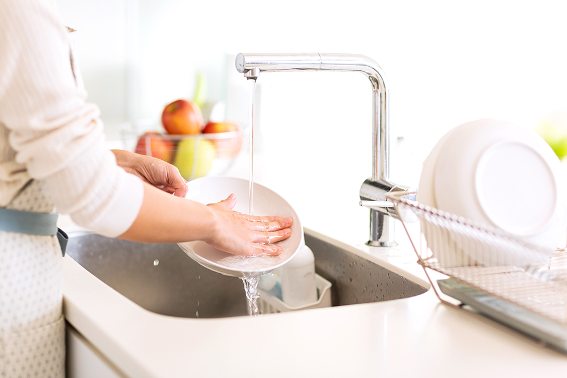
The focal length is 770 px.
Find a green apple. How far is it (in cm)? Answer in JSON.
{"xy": [190, 155], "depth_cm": 157.2}
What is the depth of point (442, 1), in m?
1.91
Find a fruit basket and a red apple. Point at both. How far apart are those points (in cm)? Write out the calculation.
Fruit basket: pixel (187, 148), depth ≈ 156.9 cm
Red apple: pixel (182, 118), depth ≈ 162.1 cm
Offset in the image plane ≈ 6.9 cm
Depth offset = 162.1 − 156.9 = 5.2 cm
Distance = √(offset in the image plane² + depth offset²) = √(6.9² + 5.2²) = 8.6 cm
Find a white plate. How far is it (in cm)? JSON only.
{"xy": [260, 208], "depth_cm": 121.6}
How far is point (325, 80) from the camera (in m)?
1.95
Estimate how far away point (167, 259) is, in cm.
133.1
